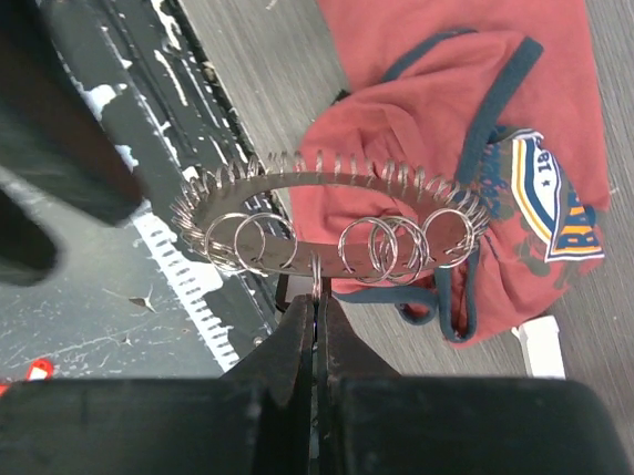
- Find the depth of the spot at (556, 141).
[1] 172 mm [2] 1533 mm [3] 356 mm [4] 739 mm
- [3] 356 mm
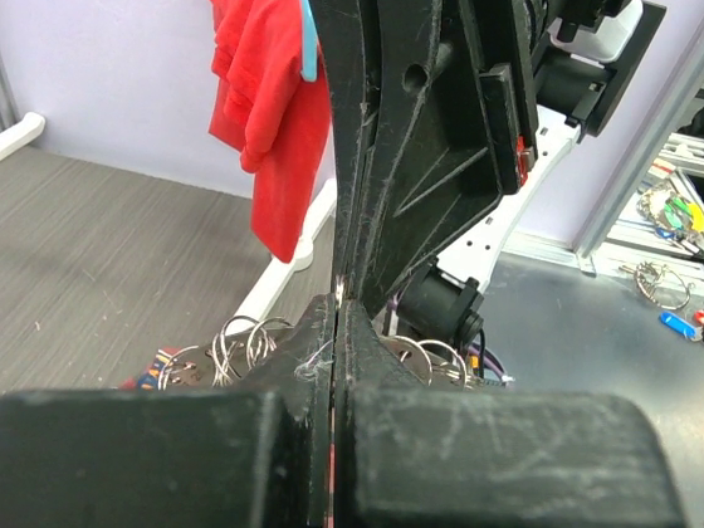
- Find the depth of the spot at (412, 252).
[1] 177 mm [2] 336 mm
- [1] 177 mm
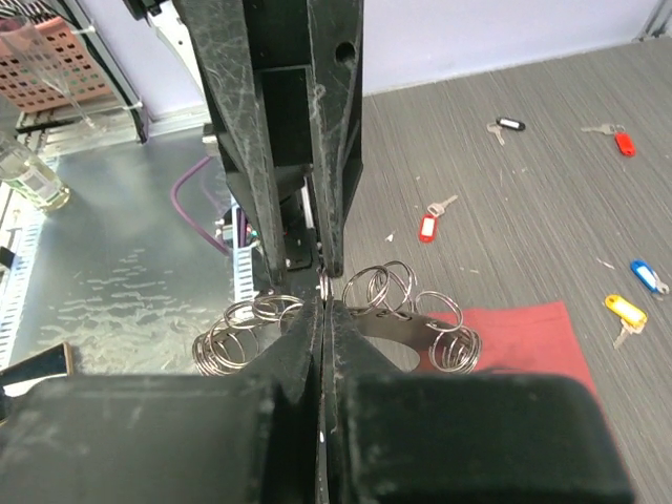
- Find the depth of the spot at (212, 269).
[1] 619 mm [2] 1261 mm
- [1] 619 mm
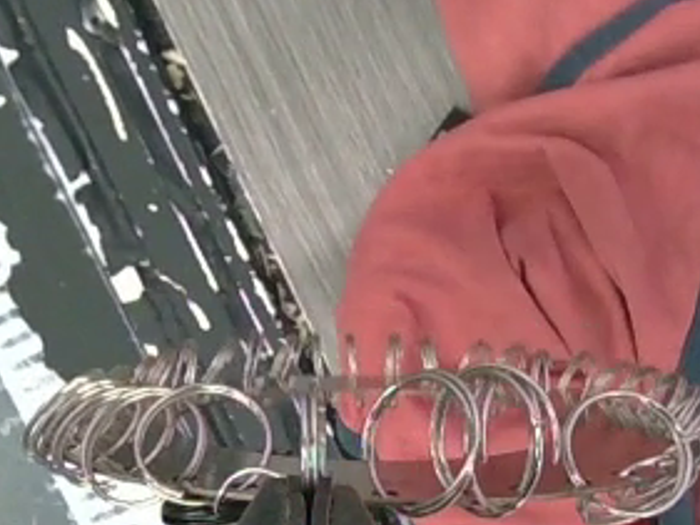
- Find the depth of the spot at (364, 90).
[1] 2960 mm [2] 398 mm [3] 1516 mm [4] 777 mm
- [2] 398 mm
